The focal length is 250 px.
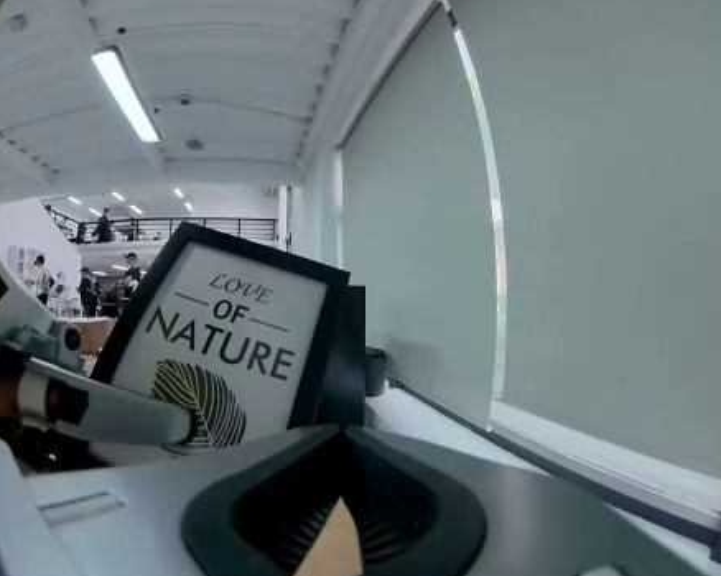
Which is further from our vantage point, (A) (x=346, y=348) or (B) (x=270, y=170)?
(B) (x=270, y=170)

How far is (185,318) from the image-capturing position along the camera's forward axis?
155mm

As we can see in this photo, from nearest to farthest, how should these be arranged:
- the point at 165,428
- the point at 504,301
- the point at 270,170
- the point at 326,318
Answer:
the point at 165,428 < the point at 326,318 < the point at 504,301 < the point at 270,170

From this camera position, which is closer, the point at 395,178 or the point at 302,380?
the point at 302,380

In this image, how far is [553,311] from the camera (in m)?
0.620

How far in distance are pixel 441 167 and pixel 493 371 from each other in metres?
0.885

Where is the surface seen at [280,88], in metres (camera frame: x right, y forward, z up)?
(-0.701, 1.900, 1.856)

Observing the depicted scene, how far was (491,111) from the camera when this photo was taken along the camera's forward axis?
30.78 inches

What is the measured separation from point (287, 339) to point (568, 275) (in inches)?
29.61

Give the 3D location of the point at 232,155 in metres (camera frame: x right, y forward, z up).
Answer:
(-1.681, 2.911, 1.808)

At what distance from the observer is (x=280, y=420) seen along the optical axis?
14.0 centimetres

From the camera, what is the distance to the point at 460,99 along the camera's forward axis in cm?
92.1

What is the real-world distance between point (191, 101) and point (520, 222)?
9.388 feet

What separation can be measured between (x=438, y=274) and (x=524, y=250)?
424 millimetres

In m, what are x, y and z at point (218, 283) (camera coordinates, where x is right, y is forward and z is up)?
(-0.108, 0.173, 0.004)

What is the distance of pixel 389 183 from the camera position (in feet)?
4.983

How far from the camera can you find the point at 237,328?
162 millimetres

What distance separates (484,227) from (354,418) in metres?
0.971

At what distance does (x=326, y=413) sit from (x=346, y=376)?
0.189m

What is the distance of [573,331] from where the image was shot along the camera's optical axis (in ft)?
1.837

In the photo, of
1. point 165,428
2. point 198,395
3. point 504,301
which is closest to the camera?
point 165,428

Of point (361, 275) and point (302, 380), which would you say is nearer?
point (302, 380)

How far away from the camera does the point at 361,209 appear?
1.944 m
